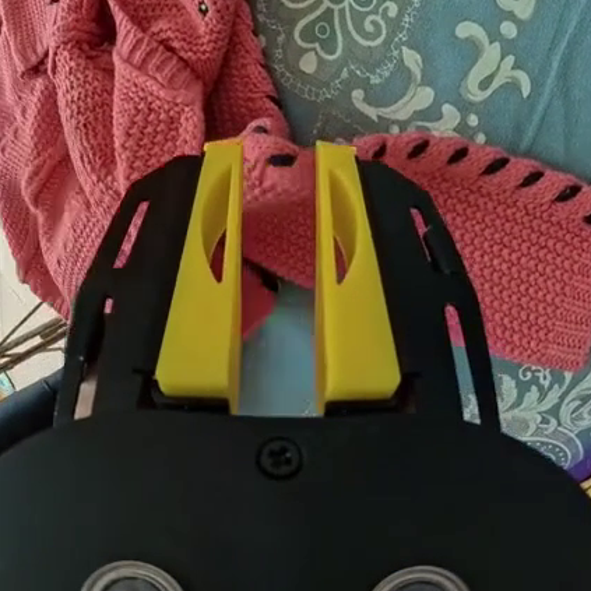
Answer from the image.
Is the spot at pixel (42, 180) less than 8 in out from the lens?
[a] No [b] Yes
a
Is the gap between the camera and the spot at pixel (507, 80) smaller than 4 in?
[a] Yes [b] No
b
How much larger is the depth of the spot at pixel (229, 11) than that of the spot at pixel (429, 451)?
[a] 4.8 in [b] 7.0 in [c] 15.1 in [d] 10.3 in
a
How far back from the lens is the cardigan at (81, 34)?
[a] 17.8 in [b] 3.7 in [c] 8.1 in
c
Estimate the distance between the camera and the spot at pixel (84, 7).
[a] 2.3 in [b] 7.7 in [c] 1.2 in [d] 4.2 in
b
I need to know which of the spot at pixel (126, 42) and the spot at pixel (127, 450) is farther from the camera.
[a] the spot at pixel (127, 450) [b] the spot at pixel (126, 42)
b
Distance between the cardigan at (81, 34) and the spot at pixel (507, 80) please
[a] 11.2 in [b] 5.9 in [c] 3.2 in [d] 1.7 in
a
